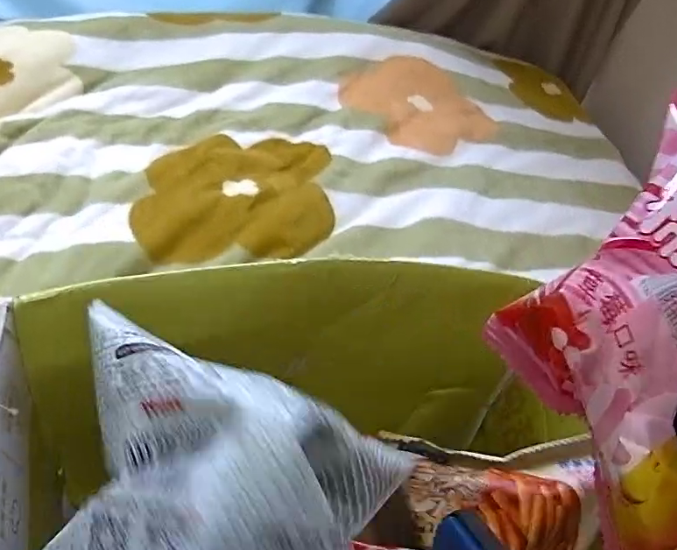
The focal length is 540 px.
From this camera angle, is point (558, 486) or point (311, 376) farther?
point (311, 376)

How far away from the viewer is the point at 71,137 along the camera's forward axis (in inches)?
27.98

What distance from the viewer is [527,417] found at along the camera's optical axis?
27.7 cm

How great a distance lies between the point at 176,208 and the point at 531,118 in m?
0.777

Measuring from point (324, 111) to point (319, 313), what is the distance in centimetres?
69.8

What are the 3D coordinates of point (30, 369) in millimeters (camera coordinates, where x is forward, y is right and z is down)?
(174, -113, 33)

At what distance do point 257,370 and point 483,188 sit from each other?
2.242 feet

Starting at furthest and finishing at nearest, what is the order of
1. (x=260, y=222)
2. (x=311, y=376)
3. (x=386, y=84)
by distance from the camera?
(x=386, y=84)
(x=260, y=222)
(x=311, y=376)

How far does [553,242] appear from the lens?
0.802 m

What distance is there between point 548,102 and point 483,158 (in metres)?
0.412

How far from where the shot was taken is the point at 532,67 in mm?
1263

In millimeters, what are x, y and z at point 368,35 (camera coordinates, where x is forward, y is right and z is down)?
(1072, 86, -508)

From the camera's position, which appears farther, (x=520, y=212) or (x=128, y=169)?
(x=520, y=212)

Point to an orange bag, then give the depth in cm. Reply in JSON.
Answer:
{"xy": [525, 515], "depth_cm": 20.0}

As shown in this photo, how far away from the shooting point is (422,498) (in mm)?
194

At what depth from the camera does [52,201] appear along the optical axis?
2.076 ft

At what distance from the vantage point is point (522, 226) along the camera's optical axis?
31.48 inches

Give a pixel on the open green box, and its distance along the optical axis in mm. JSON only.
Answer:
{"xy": [297, 313], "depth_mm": 229}

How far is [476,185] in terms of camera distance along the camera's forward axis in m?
0.833
